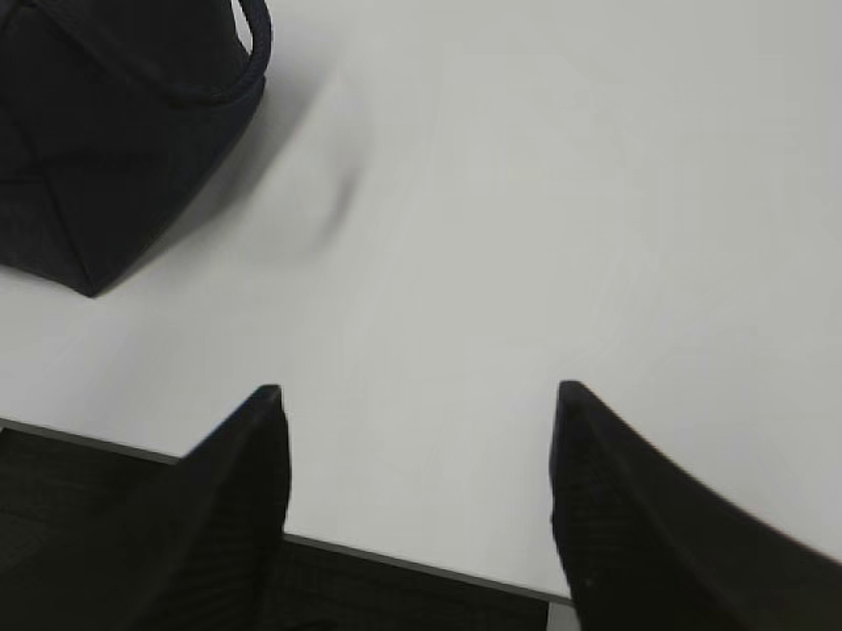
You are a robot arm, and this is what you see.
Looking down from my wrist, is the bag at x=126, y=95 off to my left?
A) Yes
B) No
A) Yes
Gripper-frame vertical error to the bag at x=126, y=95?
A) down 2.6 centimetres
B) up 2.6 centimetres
B) up 2.6 centimetres
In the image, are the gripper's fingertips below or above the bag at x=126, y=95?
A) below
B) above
A) below
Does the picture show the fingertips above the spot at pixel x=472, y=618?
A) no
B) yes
B) yes
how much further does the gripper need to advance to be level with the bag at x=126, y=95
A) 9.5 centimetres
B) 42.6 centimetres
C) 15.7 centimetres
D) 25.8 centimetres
D) 25.8 centimetres
